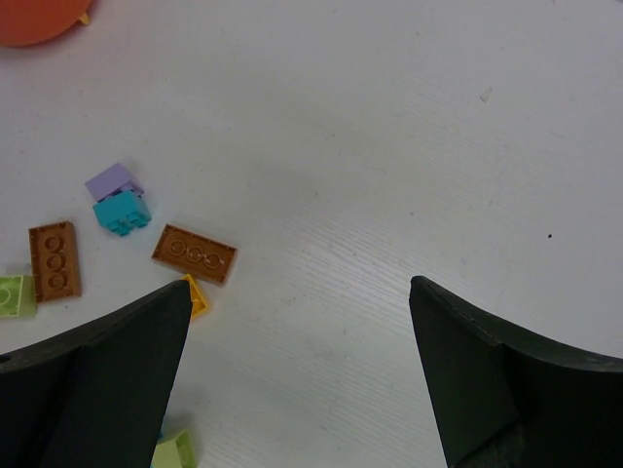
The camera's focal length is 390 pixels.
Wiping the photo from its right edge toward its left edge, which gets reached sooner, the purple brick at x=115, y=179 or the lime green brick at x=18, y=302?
the purple brick

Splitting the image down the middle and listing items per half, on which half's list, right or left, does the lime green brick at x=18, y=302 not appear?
right

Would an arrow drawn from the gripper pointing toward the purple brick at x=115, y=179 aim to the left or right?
left

